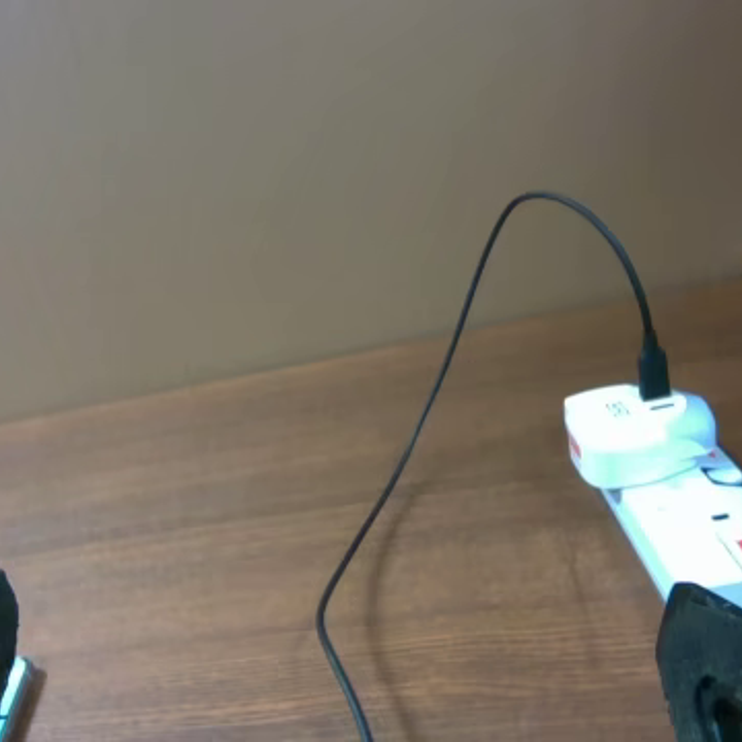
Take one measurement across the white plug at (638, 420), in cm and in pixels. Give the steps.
Actual size: about 5.1 cm
Opposite edges: (633, 386), (649, 480)
Size in pixels = sqrt((649 - 633)^2 + (480 - 386)^2) = 95 px
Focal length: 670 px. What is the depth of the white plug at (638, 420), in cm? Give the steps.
Depth = focal length * actual size / size in pixels = 670 * 5.1 / 95 = 36.0 cm
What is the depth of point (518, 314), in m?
0.622
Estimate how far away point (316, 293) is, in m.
0.621
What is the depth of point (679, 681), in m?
0.090
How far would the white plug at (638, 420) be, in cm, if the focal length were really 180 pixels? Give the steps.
Depth = focal length * actual size / size in pixels = 180 * 5.1 / 95 = 9.7 cm
